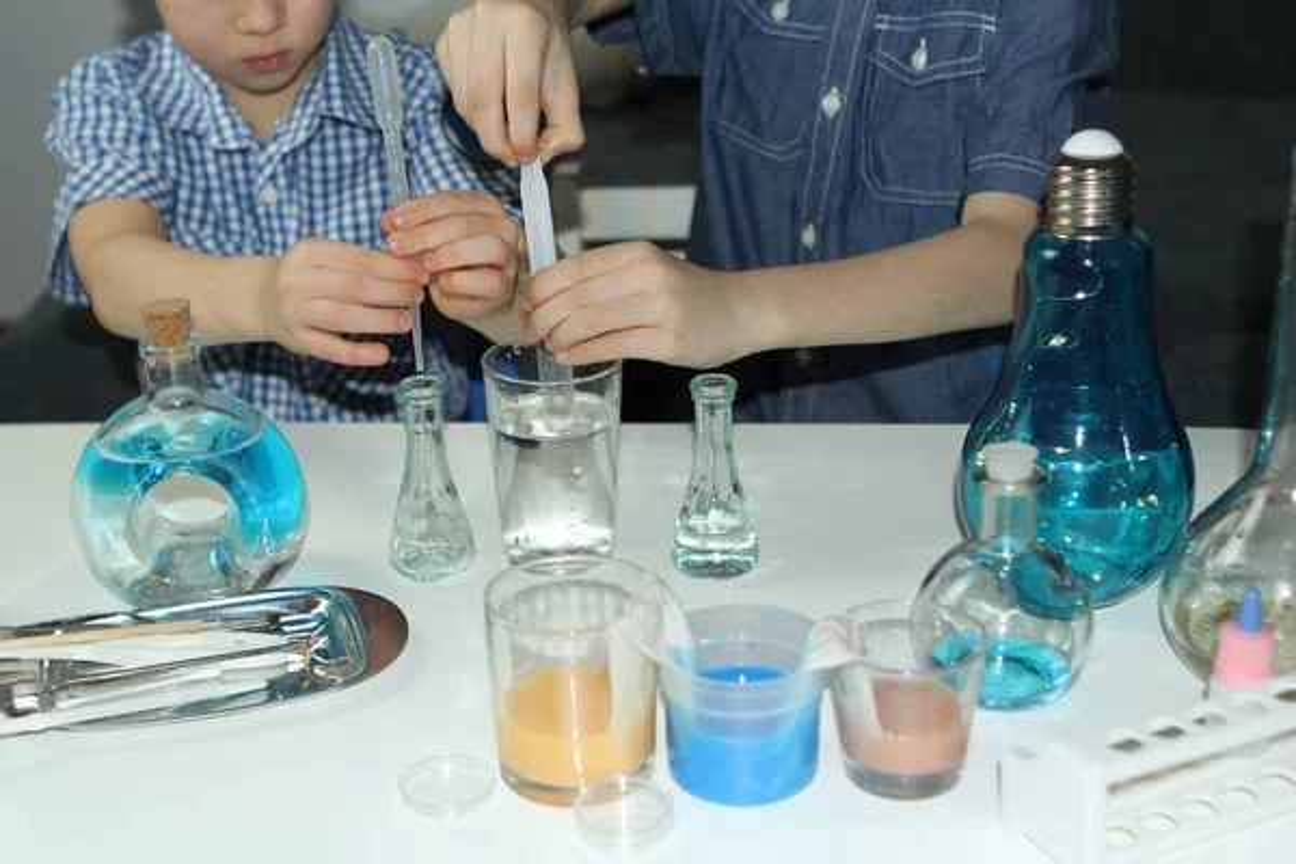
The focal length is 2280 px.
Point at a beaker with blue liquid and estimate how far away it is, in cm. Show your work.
Position in the image: (744, 707)
Edge pixels: (737, 804), (748, 605)
Apparent size = √((748 - 737)² + (804 - 605)²) = 199 px
Real size ≈ 7.1 cm
Distance = focal length × real size / apparent size = 2280 × 7.1 / 199 = 81.3 cm
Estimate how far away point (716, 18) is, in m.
1.28
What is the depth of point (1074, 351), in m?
0.91
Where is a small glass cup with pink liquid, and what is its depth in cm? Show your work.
Position in the image: (908, 696)
Edge pixels: (895, 798), (919, 603)
Apparent size = √((919 - 895)² + (798 - 603)²) = 196 px
Real size ≈ 7.0 cm
Distance = focal length × real size / apparent size = 2280 × 7.0 / 196 = 81.4 cm
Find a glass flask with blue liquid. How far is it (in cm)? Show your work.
Position in the image: (1089, 385)
Edge pixels: (1076, 135), (1102, 605)
Apparent size = √((1102 - 1076)² + (605 - 135)²) = 471 px
Real size ≈ 18.8 cm
Distance = focal length × real size / apparent size = 2280 × 18.8 / 471 = 91.0 cm
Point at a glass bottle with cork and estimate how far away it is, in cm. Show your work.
Position in the image: (186, 482)
Edge pixels: (163, 301), (201, 599)
Apparent size = √((201 - 163)² + (599 - 301)²) = 300 px
Real size ≈ 12.5 cm
Distance = focal length × real size / apparent size = 2280 × 12.5 / 300 = 95.0 cm
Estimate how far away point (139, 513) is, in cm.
94.6
